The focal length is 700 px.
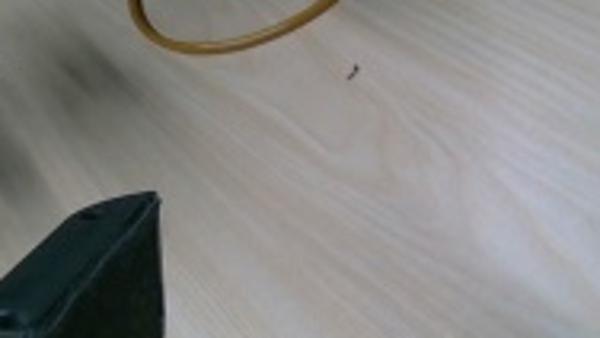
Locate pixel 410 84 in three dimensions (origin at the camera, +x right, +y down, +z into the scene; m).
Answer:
(0.046, -0.035, 0.288)

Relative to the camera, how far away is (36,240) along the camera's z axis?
12.82 inches

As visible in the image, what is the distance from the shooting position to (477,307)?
8.75 inches

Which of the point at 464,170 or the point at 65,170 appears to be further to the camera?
the point at 65,170

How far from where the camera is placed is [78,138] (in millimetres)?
356

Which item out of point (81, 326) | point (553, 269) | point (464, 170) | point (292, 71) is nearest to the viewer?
point (81, 326)

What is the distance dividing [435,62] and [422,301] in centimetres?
10.8

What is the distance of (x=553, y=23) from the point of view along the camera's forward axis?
27.6 cm

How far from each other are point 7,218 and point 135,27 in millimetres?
125

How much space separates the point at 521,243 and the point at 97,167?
20.4 centimetres

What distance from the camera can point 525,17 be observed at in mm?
283

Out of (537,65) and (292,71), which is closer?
(537,65)

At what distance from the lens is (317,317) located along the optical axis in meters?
0.244

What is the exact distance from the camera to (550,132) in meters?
0.248

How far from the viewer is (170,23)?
1.246 feet

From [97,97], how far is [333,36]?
132 mm

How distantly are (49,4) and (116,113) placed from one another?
135mm

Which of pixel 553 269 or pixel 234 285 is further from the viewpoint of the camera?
pixel 234 285

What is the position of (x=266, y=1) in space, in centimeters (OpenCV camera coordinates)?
(-1.6, -8.6, 35.8)

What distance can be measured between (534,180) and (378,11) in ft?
0.398

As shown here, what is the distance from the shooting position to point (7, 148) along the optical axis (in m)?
0.376

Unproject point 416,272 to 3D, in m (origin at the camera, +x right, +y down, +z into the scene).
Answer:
(0.041, 0.036, 0.238)

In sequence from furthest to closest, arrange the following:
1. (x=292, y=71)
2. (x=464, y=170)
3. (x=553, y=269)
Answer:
(x=292, y=71), (x=464, y=170), (x=553, y=269)
